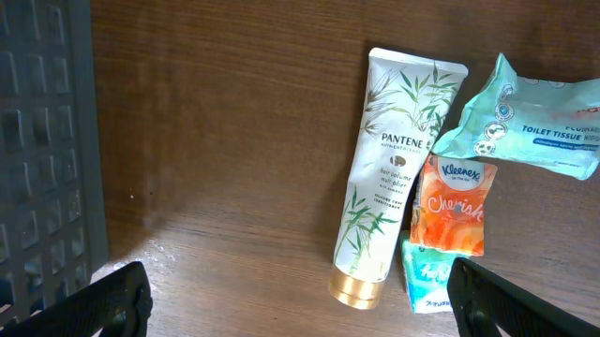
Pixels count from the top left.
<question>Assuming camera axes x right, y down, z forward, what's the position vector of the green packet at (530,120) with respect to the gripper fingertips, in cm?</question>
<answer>[16.0, -6.8, 11.4]</answer>
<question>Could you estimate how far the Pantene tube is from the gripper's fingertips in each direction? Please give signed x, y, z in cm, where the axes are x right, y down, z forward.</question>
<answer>[8.8, -9.9, 13.8]</answer>
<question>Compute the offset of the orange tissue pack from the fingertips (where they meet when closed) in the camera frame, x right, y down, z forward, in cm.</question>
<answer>[12.2, -2.3, 14.3]</answer>
